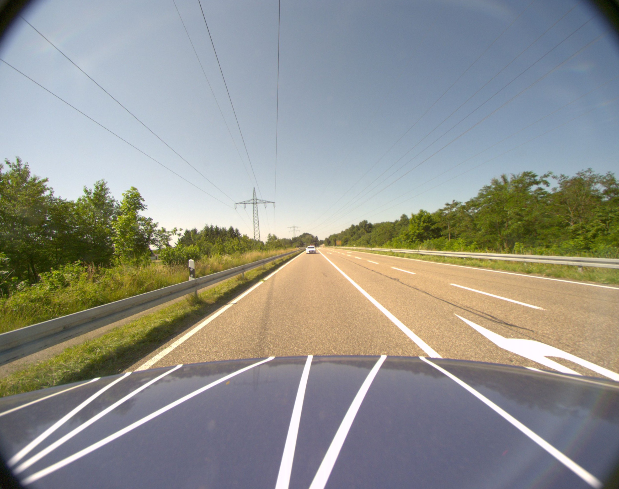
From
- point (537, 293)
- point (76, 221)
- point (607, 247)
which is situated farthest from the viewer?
point (76, 221)

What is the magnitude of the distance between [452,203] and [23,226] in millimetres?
39726

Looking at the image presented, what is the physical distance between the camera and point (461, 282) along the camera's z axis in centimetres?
840

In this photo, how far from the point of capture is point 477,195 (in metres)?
24.7

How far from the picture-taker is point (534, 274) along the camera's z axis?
9102 mm

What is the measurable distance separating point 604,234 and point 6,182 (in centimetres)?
3508

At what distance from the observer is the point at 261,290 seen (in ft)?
27.2

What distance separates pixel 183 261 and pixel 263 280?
6.21m

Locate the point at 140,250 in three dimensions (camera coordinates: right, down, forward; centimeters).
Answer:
(-1360, 29, 1731)

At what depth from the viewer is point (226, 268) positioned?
53.2 ft

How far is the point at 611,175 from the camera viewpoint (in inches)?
603

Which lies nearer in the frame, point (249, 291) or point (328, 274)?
point (249, 291)

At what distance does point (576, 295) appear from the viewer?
6121mm

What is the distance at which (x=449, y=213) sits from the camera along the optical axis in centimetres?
2933

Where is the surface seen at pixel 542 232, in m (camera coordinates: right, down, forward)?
(17.76, -1.07, 16.66)

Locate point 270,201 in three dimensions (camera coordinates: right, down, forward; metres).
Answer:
(-14.84, -16.62, 79.98)

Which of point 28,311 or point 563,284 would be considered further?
point 563,284

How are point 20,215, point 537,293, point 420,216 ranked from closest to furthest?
1. point 537,293
2. point 20,215
3. point 420,216

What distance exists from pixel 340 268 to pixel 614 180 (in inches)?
907

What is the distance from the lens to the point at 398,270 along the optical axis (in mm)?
12820

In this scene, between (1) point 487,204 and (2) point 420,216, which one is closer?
(1) point 487,204

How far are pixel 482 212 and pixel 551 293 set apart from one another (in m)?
21.8

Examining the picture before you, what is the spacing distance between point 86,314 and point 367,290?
8.49 m
